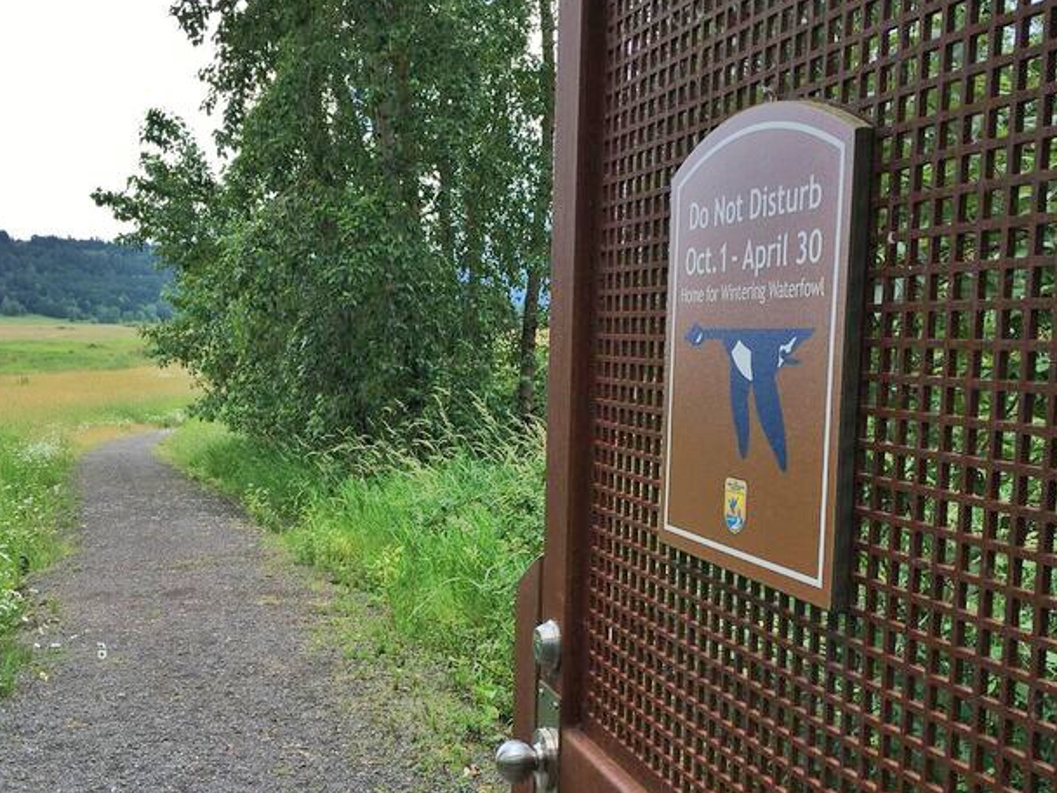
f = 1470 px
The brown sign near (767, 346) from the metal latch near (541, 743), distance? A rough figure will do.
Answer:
about 0.7 m
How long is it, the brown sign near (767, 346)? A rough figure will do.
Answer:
about 0.4 m
